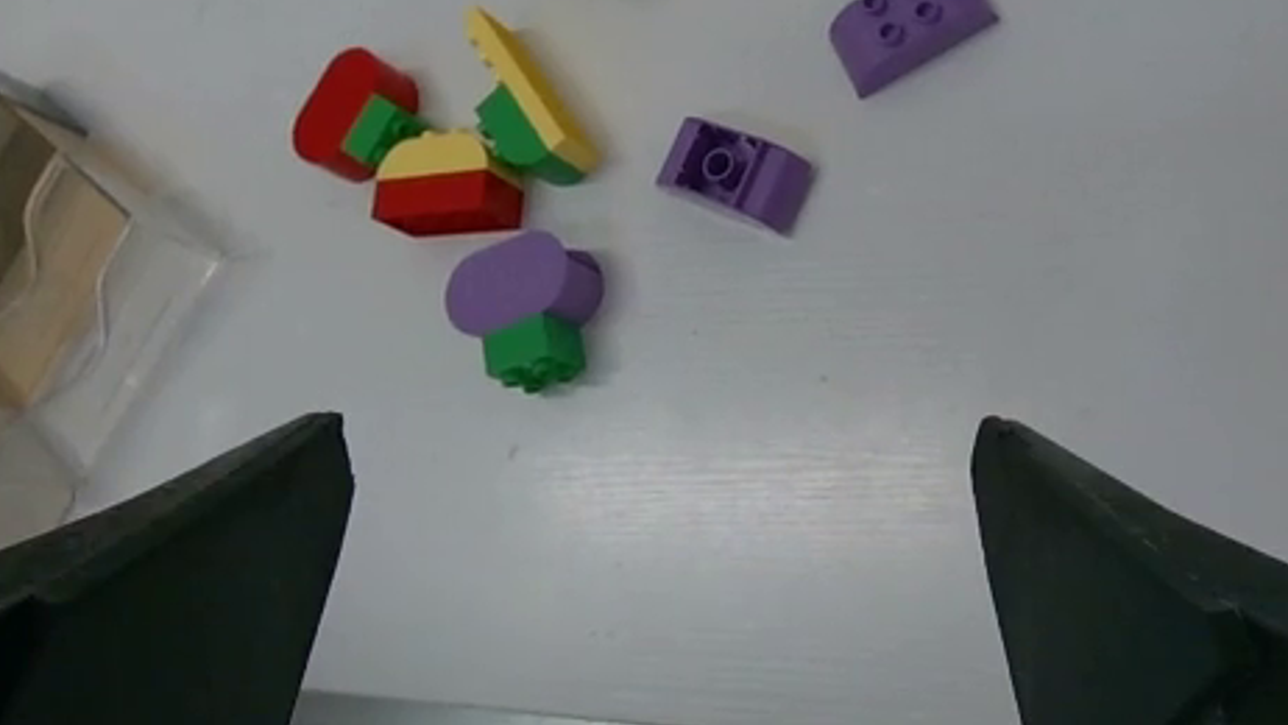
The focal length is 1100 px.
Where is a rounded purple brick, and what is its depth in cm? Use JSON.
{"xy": [522, 277], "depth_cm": 46.8}
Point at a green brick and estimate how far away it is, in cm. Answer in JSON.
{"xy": [528, 355], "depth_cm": 45.8}
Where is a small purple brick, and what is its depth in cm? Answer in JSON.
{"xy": [932, 6], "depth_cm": 42.9}
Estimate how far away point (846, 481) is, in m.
0.422
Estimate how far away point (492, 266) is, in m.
0.476
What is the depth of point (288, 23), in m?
0.616
